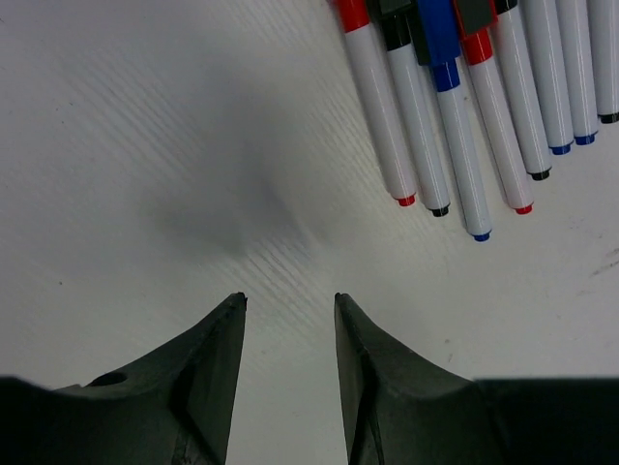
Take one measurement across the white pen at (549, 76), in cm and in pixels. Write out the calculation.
Physical size ≈ 1.1 cm
Edges: (535, 78), (565, 74)
Size in pixels = √((565 - 535)² + (78 - 74)²) = 30 px
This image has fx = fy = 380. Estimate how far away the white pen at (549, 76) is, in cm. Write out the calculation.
Depth = focal length · physical size / size in pixels = 380 · 1.1 / 30 = 13.9 cm
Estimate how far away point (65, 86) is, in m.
0.132
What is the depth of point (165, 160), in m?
0.146
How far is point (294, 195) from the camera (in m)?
0.159
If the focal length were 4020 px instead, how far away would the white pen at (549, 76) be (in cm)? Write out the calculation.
Depth = focal length · physical size / size in pixels = 4020 · 1.1 / 30 = 147.4 cm
